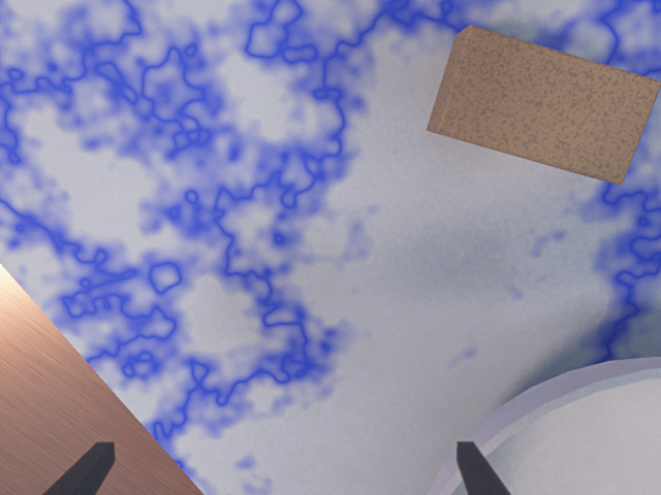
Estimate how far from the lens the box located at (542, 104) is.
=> 17.4 cm
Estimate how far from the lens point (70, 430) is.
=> 22.8 cm
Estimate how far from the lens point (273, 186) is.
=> 20.5 cm
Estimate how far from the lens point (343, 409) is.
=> 22.4 cm
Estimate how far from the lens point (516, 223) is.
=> 20.7 cm
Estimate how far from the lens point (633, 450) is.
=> 22.2 cm
